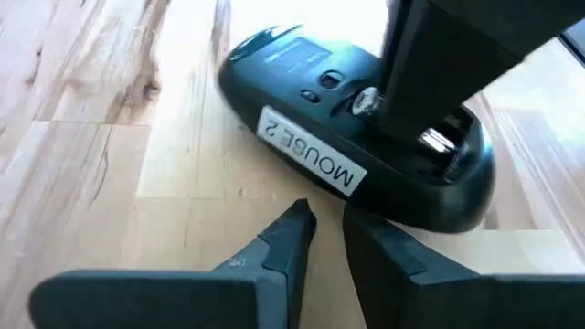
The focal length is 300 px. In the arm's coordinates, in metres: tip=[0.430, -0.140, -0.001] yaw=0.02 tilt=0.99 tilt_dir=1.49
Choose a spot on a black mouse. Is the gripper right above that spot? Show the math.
Black mouse: pixel (352, 169)
Going straight down, the gripper lands at: (322, 218)
Gap right in the image ≈ 0.004 m
Gap up in the image ≈ 0.006 m
Image right, in the arm's axes = (cos(yaw), sin(yaw)) = (cos(0.02), sin(0.02)) = (1.000, 0.020)
Image up, in the arm's axes = (-sin(yaw), cos(yaw)) = (-0.020, 1.000)
Move = gap right × image right + gap up × image up = 0.004 × (1.000, 0.020) + 0.006 × (-0.020, 1.000) = (0.004, 0.006) m
New position = tip + move = (0.430, -0.140) + (0.004, 0.006) = (0.434, -0.134) m
Length of the move = √(0.004² + 0.006²) = 0.007 m
Lined up (within 0.02 m)? 0.007 < 0.02, so yes
